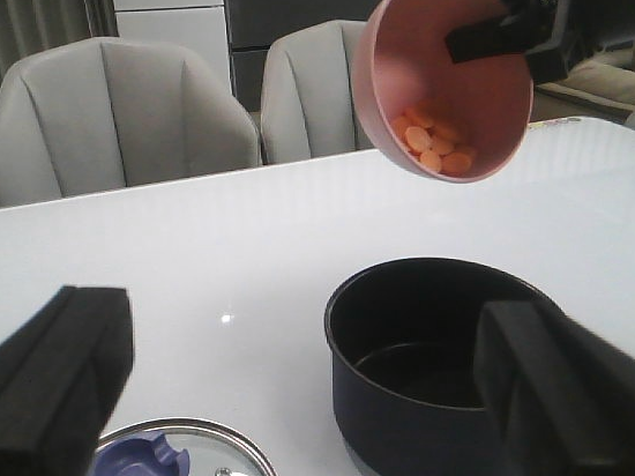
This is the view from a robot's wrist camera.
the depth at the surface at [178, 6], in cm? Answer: Around 248.9 centimetres.
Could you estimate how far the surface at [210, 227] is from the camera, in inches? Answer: The depth is 28.4 inches.
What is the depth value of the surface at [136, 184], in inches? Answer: About 42.1 inches.
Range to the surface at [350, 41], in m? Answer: Roughly 1.164 metres.
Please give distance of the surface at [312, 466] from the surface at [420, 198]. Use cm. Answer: ~44.9 centimetres
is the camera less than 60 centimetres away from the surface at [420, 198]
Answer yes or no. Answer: No
